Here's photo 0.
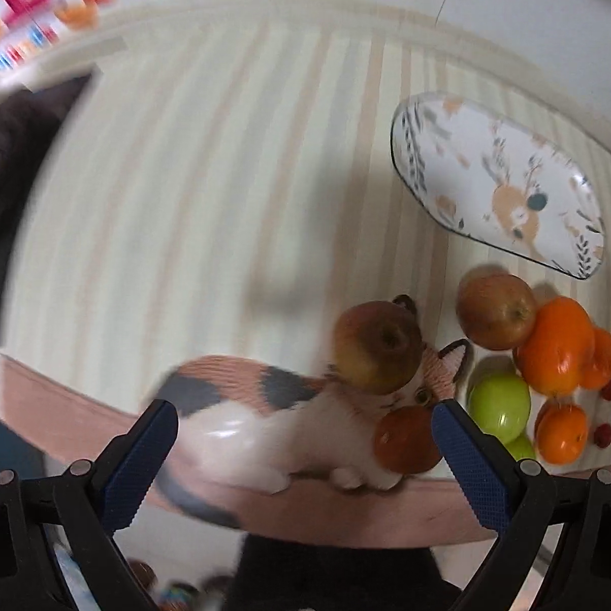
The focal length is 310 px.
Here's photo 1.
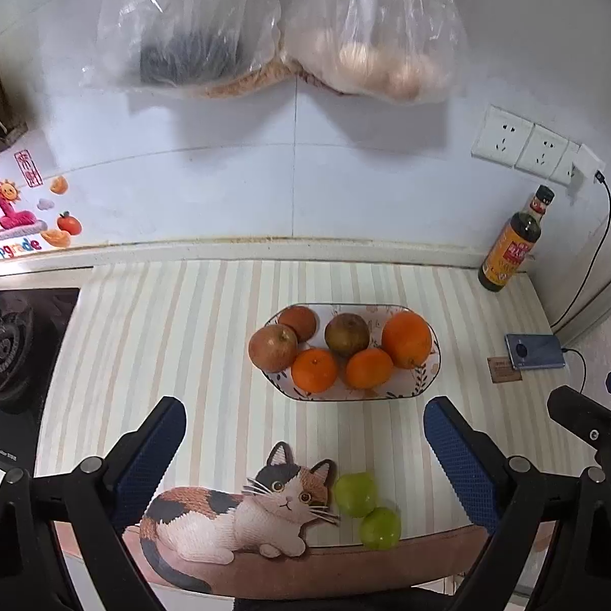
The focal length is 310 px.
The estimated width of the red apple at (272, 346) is 6.6 centimetres.
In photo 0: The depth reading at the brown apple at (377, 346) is 18.1 centimetres.
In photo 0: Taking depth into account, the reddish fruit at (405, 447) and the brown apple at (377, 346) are 7.5 centimetres apart.
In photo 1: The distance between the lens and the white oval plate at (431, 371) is 44.3 centimetres.
